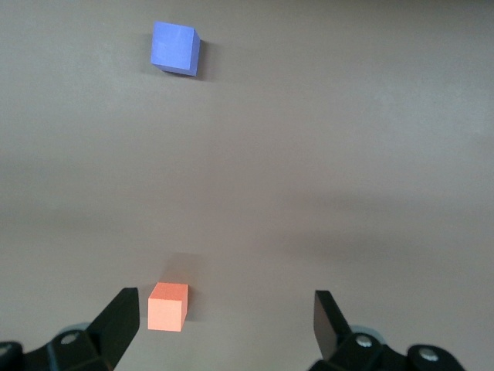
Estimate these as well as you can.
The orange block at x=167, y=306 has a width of 74 mm.
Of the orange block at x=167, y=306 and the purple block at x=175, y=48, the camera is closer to the purple block.
